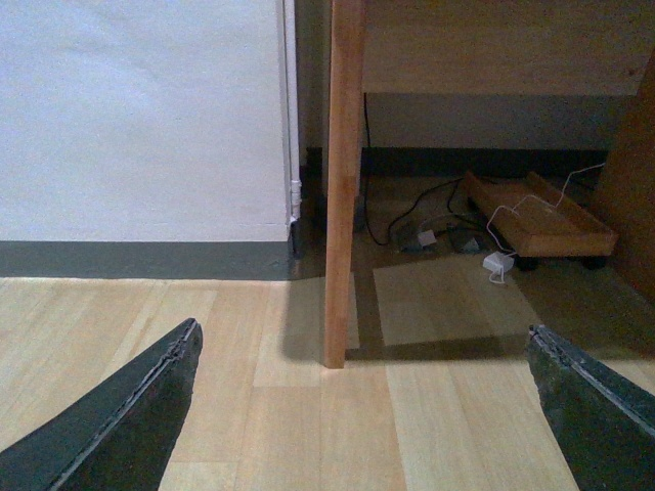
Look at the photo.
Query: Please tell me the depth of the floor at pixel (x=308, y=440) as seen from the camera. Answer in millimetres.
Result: 640 millimeters
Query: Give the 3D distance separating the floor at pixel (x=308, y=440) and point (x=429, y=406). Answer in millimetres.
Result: 212 millimeters
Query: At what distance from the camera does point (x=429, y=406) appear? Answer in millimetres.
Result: 691 millimeters
